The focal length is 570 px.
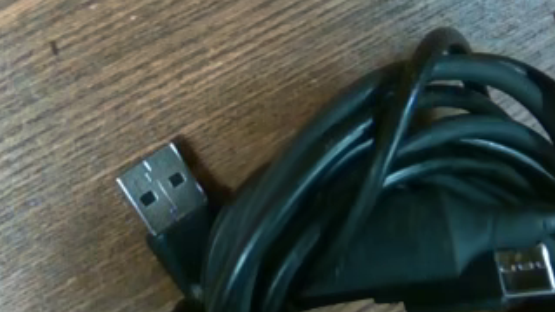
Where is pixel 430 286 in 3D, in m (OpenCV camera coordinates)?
(0.025, 0.021, 0.096)

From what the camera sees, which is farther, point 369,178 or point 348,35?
point 348,35

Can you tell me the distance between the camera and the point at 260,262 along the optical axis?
3.50 inches

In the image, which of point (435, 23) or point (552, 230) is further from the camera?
point (435, 23)

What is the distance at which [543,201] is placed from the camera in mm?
102

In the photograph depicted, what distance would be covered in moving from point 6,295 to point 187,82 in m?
0.052

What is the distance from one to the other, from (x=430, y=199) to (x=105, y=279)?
0.062m

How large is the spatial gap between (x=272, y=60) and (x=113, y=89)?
3.1cm

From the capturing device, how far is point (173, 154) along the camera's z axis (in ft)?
0.348

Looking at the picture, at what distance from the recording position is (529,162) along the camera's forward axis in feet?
0.338

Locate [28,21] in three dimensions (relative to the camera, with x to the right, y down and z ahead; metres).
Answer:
(-0.045, -0.024, 0.098)

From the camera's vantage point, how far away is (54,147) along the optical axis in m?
0.102

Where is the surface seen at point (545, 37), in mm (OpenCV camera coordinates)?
(58, -26, 125)

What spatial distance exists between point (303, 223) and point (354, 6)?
0.155 ft

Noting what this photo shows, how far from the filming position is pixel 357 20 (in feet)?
0.372

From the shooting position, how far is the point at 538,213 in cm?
9.7

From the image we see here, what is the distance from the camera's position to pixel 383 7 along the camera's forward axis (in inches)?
4.51

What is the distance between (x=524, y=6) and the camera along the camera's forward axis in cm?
12.2

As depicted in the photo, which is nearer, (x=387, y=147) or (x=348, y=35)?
(x=387, y=147)

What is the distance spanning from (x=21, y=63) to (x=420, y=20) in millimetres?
78

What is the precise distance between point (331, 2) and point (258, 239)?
0.051m
